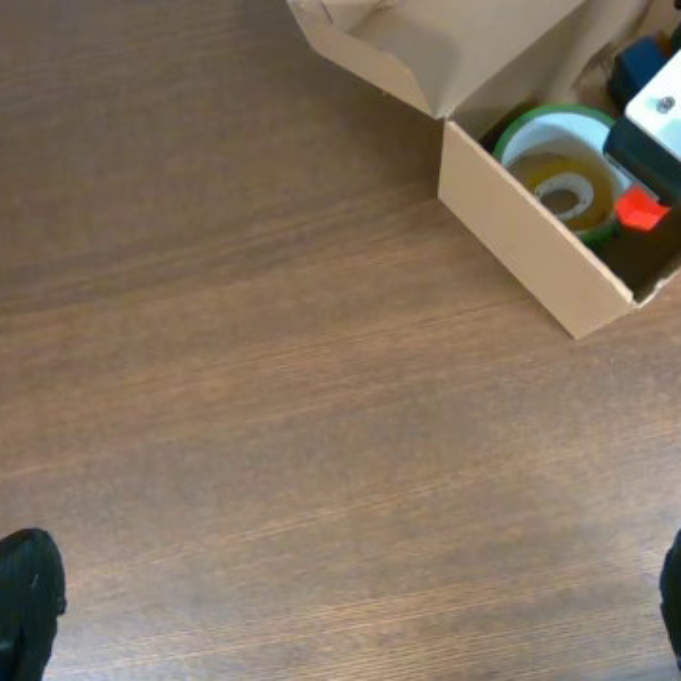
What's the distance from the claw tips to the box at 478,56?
30.4 centimeters
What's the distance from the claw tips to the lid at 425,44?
31.5 centimeters
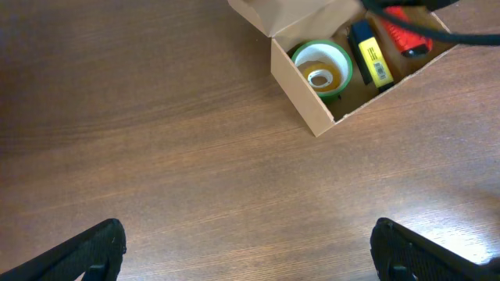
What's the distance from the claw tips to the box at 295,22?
30.8 centimeters
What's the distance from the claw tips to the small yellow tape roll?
36.2 centimeters
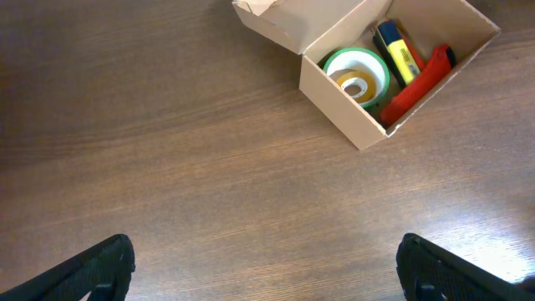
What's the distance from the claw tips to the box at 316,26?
30.4 centimeters
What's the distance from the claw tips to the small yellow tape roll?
36.3 centimeters
